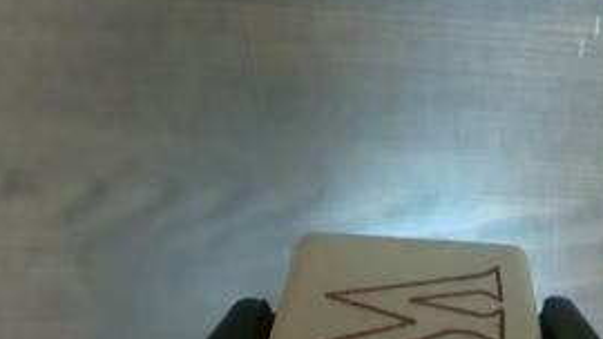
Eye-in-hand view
Camera distance of the point at <186, 188>? I need it in inches.
Answer: 12.7 inches
Where along the depth axis is the point at <249, 206>, counting from the camera? I need it in inches.
Answer: 12.7 inches
Distance from camera to the point at <150, 228> minus distance to the point at <474, 30>: what is it? I need it in inches.
Answer: 1.9 inches
Check whether the distance from the camera to the point at <7, 311> is below 32 inches. Write 1 for yes and 0 for no.
Answer: 1
What's the distance to the point at <161, 181> from the camera position? I need it in inches.
Answer: 12.7 inches
